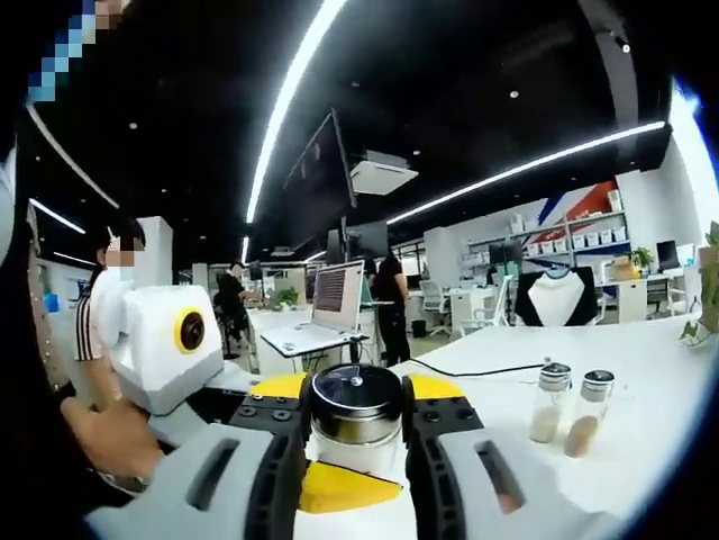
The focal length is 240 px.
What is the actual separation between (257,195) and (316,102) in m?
1.913

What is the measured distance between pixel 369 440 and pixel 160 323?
11.4 centimetres

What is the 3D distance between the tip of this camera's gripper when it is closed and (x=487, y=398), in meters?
0.455

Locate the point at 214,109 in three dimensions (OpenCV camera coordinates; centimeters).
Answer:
(-148.9, -167.4, 172.5)

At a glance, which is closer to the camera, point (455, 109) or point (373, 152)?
point (455, 109)

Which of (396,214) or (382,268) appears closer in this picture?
(382,268)

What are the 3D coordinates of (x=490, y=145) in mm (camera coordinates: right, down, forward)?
(1974, -1818, 2726)

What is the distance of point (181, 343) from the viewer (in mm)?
95

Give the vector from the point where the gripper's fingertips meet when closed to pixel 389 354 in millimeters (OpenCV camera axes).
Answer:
(331, 826, 2190)

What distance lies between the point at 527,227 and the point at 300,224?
5.153 metres

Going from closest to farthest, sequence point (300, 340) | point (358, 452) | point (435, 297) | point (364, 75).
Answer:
point (358, 452)
point (300, 340)
point (364, 75)
point (435, 297)

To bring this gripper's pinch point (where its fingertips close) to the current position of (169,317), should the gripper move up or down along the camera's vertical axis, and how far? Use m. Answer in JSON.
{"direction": "up", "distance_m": 0.031}

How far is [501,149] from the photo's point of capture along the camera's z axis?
276.1cm

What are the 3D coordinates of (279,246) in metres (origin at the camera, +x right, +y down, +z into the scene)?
(-1.905, -0.557, 5.642)

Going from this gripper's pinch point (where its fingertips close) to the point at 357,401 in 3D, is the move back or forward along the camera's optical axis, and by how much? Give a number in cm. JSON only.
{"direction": "back", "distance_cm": 3.2}

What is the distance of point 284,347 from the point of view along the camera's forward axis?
2.158 ft

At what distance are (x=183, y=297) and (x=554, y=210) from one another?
573.1 centimetres

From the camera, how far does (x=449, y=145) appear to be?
285.6 cm

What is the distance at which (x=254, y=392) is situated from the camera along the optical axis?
0.260 ft

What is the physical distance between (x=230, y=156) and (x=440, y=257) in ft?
16.865

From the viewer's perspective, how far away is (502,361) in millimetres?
587

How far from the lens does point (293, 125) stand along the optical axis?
7.629 feet

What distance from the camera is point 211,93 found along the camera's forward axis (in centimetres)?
150.2

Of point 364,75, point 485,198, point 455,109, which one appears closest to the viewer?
point 364,75

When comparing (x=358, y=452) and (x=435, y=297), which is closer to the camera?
(x=358, y=452)

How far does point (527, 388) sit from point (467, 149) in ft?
11.354

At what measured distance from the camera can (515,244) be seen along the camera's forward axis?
314.5 centimetres
